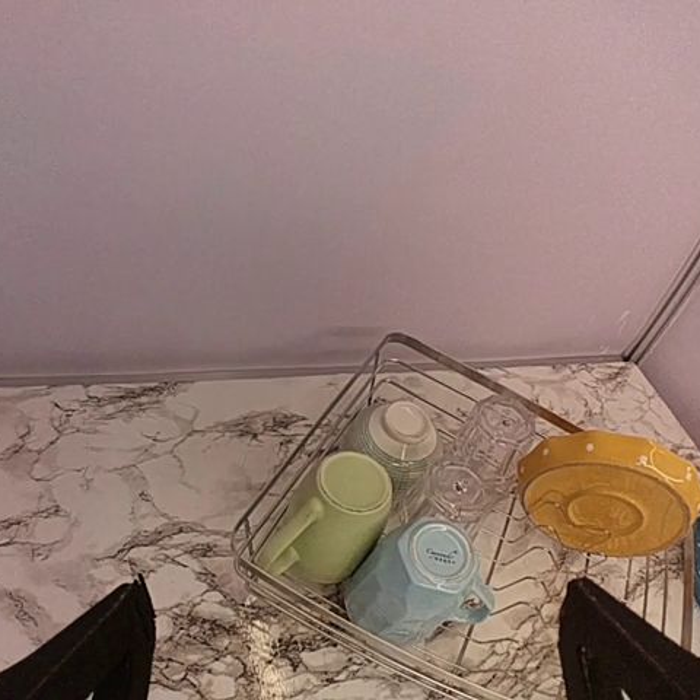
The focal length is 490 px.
**Question:** With axes x right, y down, z forward, give the vector in centimeters that goes from the camera to the pale green cup.
**Answer:** [-1.5, 12.3, 34.5]

**Question:** Relative to the gripper's fingertips, what are the x, y and z of the light blue mug? Camera axes x right, y down, z forward; units centimeters.
**Answer:** [4.4, 9.7, 21.2]

